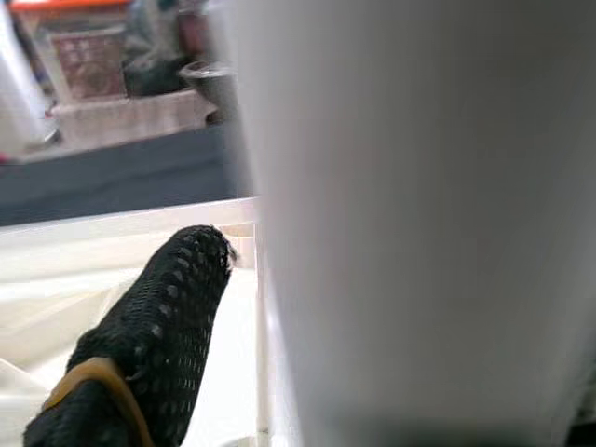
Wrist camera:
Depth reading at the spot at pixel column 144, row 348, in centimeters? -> 6.1 cm
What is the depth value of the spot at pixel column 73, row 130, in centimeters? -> 88.8 cm
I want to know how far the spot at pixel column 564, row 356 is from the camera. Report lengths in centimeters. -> 5.7 cm
